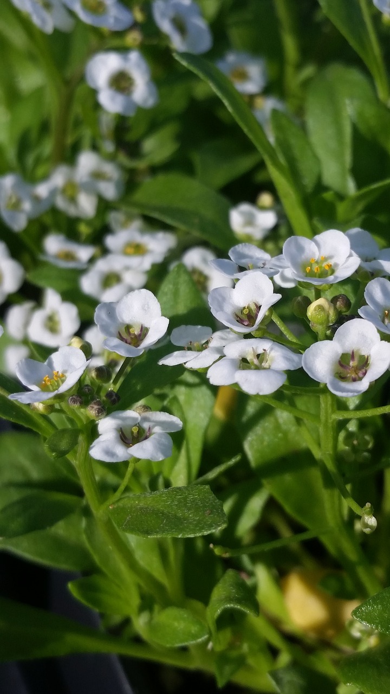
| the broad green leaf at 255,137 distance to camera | 3.0in |
